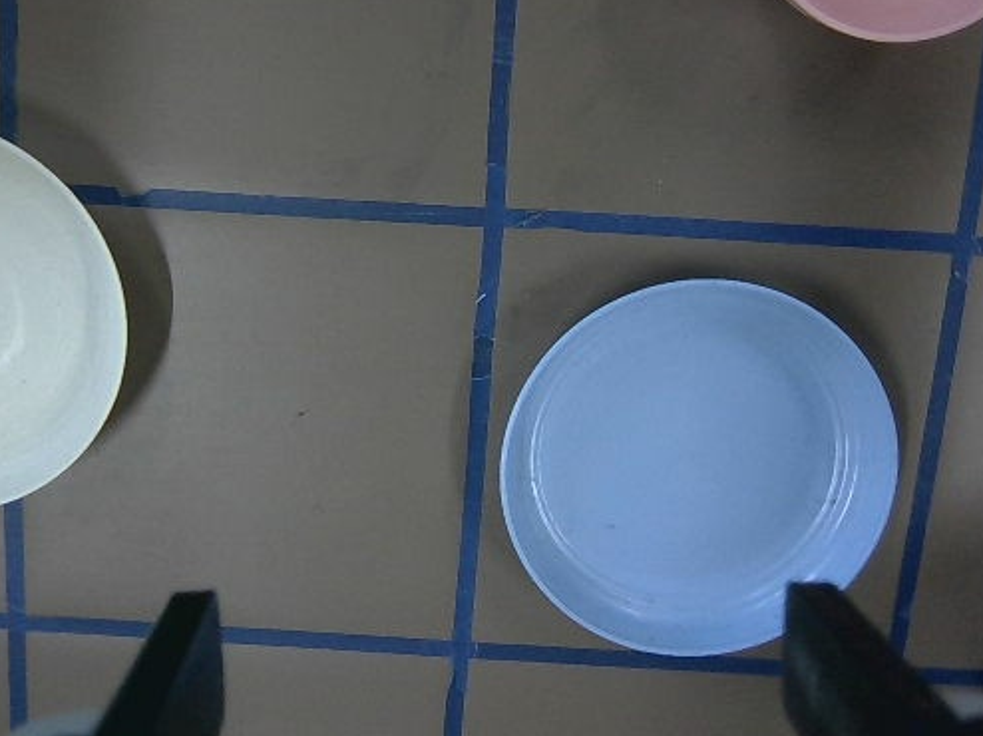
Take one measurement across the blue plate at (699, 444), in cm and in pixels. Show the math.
Physical size ≈ 20.2 cm
Edges: (537, 583), (856, 346)
Apparent size = √((856 − 537)² + (583 − 346)²) = 397 px
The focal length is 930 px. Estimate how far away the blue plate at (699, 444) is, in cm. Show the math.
Distance from the camera = focal length × physical size / apparent size = 930 × 20.2 / 397 = 47.3 cm
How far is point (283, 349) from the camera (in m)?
0.484
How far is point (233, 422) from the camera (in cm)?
49.1
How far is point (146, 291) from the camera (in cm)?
47.9
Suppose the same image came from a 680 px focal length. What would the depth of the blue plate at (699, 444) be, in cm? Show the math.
Distance from the camera = focal length × physical size / apparent size = 680 × 20.2 / 397 = 34.6 cm
